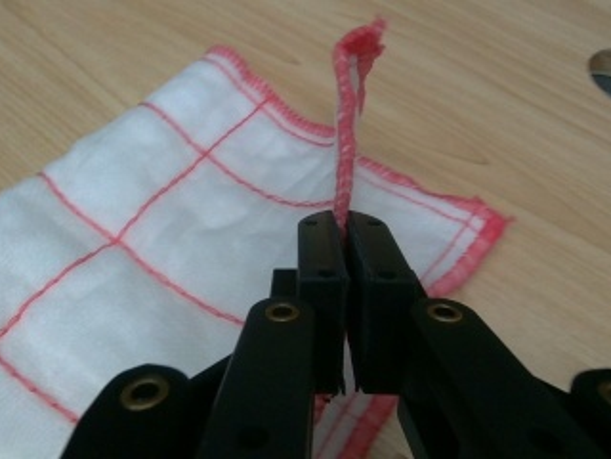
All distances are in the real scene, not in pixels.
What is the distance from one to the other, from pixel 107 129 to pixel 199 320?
0.086 metres

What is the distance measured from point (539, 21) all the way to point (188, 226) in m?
0.228

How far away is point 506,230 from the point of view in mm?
163

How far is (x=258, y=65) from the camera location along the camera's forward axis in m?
0.197

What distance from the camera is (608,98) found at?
20.7 cm

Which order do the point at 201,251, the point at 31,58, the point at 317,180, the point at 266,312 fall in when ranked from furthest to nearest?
1. the point at 31,58
2. the point at 317,180
3. the point at 201,251
4. the point at 266,312

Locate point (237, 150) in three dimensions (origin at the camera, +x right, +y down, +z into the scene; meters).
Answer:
(-0.026, -0.030, 0.157)

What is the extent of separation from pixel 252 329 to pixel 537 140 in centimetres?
17.6

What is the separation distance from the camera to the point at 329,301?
3.00 inches

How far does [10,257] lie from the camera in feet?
0.383

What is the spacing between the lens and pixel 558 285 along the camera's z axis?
153 mm

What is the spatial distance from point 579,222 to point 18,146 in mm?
227

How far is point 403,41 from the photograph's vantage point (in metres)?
0.215

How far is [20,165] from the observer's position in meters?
0.158

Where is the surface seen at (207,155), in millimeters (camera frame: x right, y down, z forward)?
(-36, -27, 152)

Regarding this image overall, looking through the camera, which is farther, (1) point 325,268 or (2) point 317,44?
(2) point 317,44

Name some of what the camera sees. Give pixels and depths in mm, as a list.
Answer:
- cloth [111,251]: 128 mm

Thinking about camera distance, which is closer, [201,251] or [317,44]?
[201,251]
